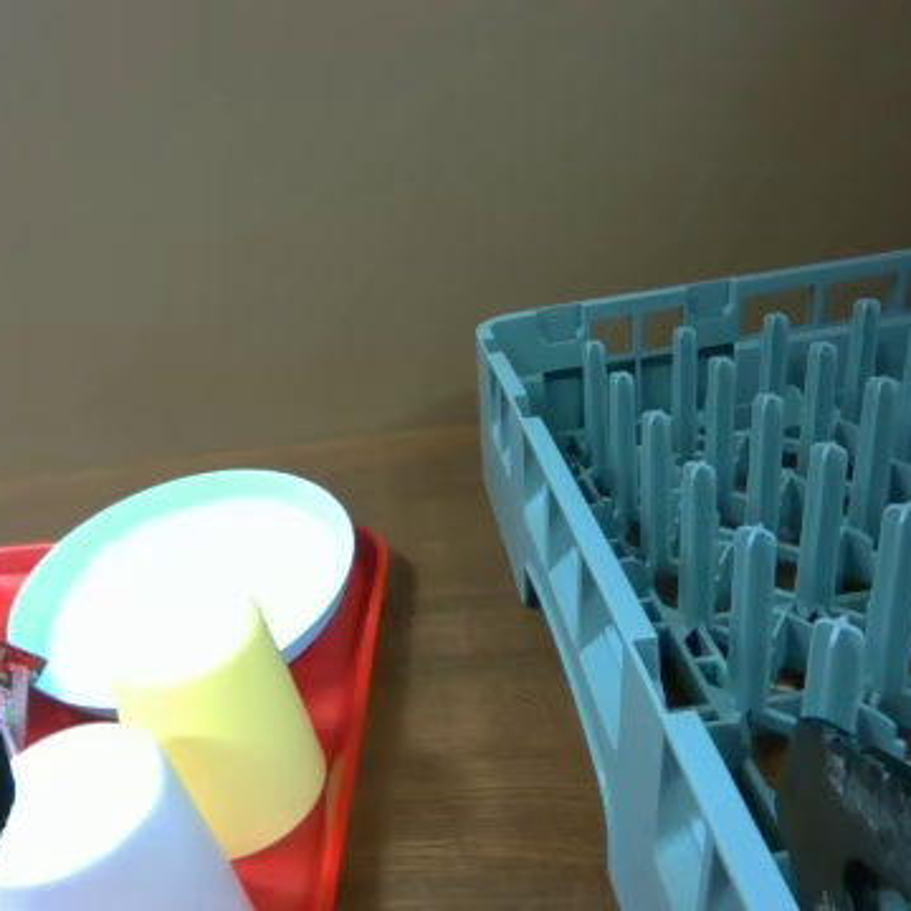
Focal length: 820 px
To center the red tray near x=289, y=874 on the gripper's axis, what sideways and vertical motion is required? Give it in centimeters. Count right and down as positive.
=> [-3.6, 18.7]
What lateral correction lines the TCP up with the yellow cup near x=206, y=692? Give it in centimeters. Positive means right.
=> -6.2
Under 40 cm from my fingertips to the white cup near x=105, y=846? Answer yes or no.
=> yes
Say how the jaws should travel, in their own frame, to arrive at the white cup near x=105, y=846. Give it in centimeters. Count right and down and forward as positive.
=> [-7.5, 11.3, 8.0]
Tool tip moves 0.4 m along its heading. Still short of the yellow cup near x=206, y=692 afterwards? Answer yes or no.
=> no
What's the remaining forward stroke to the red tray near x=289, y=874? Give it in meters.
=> 0.131
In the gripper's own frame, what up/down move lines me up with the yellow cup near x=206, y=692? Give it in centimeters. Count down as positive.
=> 11.7
